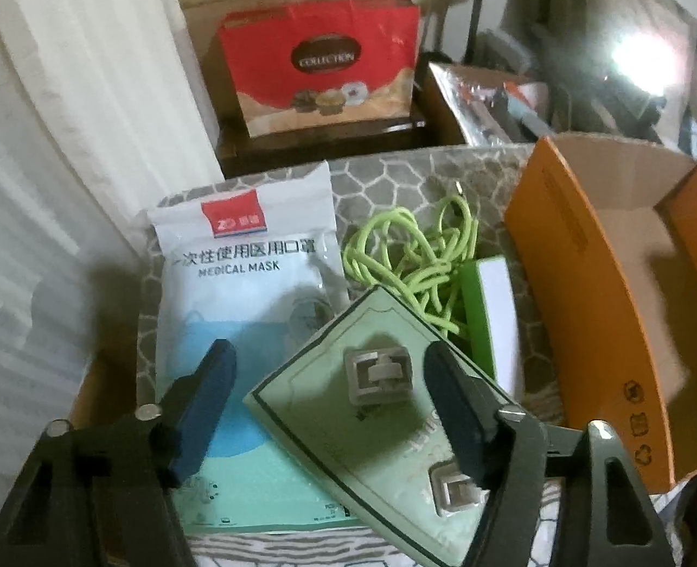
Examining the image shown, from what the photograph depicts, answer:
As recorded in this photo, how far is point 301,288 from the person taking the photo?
227mm

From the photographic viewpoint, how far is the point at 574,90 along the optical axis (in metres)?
0.578

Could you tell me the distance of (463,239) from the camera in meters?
0.213

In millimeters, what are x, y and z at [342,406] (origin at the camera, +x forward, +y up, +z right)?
(129, -50, -2)

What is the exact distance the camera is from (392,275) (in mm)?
179

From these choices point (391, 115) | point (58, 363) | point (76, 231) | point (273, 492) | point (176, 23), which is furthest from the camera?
point (391, 115)

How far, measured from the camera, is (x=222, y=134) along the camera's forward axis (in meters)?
0.608

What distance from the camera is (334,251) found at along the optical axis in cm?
24.6

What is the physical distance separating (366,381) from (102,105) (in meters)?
0.302

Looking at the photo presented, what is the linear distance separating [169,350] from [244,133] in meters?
0.536

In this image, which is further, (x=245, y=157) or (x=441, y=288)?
(x=245, y=157)

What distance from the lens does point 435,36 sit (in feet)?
2.782

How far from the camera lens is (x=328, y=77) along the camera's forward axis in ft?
1.654

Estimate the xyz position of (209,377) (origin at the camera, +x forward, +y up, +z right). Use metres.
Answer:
(0.085, -0.026, -0.038)

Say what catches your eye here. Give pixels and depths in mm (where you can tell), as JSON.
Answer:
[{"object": "green cord", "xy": [412, 258]}, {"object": "medical mask pack", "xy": [244, 258], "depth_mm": 230}]

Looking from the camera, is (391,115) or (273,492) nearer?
(273,492)

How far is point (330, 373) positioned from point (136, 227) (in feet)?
0.942

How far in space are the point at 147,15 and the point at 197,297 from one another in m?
0.338
